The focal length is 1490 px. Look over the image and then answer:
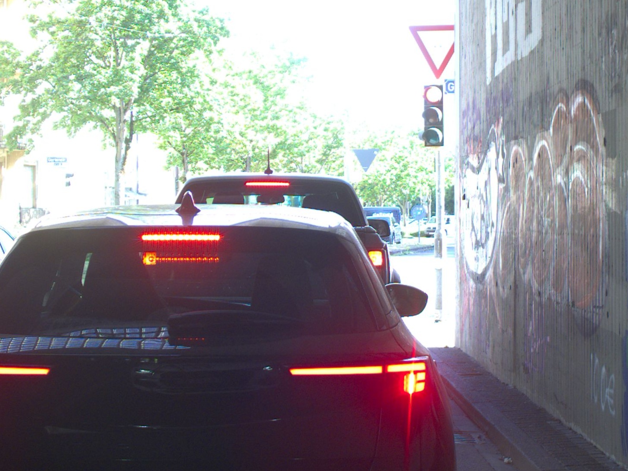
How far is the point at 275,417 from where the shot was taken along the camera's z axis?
4315 millimetres

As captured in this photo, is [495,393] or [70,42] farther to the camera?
[70,42]

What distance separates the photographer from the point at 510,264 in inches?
503

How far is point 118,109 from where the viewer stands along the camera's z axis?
63.9 metres

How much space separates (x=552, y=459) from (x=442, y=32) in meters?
11.5

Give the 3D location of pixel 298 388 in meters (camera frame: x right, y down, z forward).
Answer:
(-0.04, 0.43, 4.26)

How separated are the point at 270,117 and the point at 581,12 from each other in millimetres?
68280

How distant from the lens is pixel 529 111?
11743 mm

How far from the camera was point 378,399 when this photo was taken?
432cm

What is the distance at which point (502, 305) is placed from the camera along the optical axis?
1334 cm

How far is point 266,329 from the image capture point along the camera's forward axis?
14.6ft

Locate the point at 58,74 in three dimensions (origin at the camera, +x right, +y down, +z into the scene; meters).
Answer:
(-9.59, -6.03, 56.06)

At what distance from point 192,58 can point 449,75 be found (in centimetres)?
3750

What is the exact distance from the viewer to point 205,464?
4346 millimetres

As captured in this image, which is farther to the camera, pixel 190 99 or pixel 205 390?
pixel 190 99

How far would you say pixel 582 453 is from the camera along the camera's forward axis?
350 inches

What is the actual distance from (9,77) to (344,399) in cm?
5334

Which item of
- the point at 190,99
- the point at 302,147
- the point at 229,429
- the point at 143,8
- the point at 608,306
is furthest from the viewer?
the point at 302,147

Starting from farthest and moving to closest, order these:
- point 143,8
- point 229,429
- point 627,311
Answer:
point 143,8 > point 627,311 > point 229,429

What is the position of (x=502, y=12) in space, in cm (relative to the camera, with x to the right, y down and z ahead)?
(169, -199, 1338)

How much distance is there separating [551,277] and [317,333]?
6.60 metres

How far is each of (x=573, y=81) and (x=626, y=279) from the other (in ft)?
6.73

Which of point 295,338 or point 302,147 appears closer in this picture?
point 295,338
